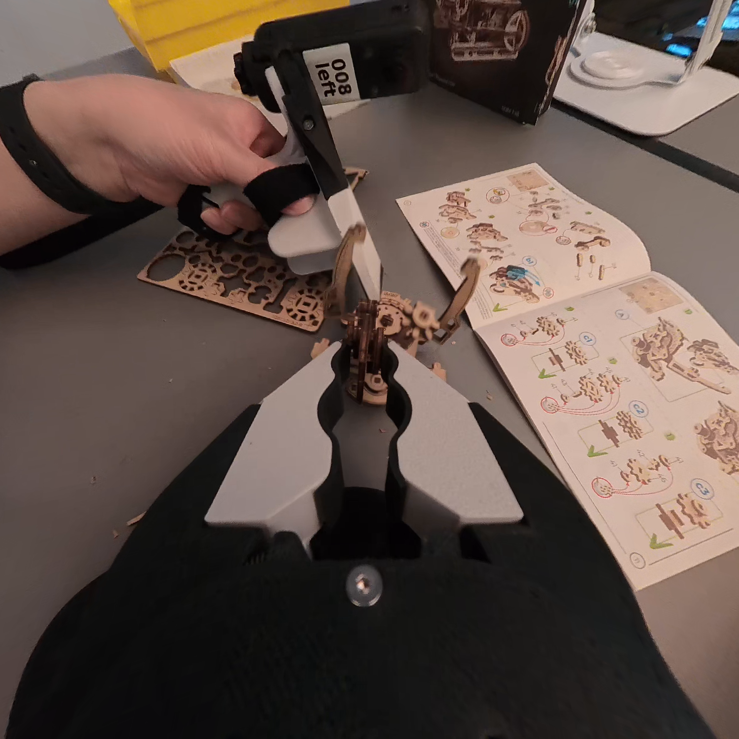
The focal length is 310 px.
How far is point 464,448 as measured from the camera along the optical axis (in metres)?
0.080

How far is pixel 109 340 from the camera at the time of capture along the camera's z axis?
226mm

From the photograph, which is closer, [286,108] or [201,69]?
[286,108]

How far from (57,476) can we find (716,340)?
40.5 cm

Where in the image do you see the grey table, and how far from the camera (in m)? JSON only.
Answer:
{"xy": [160, 380], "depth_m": 0.208}

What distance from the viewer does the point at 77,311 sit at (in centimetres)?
24.2

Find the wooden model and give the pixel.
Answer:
(383,324)

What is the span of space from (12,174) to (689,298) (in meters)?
0.429

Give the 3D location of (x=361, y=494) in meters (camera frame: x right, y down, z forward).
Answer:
(-0.004, 0.062, 0.154)

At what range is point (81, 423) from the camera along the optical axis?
19.7cm

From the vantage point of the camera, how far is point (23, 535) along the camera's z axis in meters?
0.167

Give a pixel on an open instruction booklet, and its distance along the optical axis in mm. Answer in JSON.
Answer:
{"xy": [599, 360], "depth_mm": 191}

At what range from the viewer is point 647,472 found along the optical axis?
162mm

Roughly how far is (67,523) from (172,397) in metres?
0.082

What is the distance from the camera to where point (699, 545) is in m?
0.145

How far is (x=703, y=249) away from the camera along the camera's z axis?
0.755ft

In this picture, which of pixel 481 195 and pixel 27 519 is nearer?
pixel 27 519

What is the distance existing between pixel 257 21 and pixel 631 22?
3204 mm

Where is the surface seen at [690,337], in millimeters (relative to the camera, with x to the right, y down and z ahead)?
(201, -20, 194)

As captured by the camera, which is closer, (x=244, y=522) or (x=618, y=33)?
(x=244, y=522)
